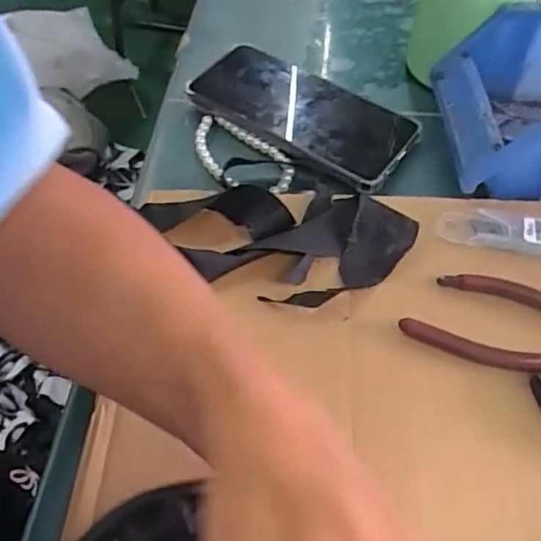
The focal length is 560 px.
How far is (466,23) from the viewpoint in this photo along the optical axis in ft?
1.369

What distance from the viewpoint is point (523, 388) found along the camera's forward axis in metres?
0.288

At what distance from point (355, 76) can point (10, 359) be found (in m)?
0.894

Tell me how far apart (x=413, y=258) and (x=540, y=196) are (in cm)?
10.4

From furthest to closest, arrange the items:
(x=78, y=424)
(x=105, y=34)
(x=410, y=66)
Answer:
(x=105, y=34) → (x=410, y=66) → (x=78, y=424)

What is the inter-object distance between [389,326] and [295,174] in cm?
13.2

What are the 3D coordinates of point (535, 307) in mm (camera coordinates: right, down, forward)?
(146, 20, 309)

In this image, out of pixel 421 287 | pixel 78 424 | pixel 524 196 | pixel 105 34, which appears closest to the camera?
pixel 78 424

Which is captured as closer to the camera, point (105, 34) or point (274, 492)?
point (274, 492)

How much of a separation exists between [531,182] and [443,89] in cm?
9.8

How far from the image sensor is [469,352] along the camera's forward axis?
11.59 inches

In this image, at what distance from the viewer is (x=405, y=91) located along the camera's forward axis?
452 mm

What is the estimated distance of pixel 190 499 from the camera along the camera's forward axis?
202mm

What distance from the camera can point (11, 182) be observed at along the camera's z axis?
0.217 metres

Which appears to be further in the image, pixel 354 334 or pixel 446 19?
pixel 446 19

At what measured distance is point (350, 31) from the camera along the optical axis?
51.0cm

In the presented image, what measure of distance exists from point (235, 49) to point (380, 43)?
0.139 m

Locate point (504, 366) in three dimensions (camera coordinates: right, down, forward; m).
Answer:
(0.122, 0.050, 0.291)

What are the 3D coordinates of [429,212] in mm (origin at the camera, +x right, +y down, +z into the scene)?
(100, -36, 350)

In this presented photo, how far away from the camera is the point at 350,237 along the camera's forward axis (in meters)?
0.334

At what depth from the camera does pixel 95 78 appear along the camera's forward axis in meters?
1.625

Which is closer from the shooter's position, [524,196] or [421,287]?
[421,287]

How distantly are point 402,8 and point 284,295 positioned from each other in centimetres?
35.7
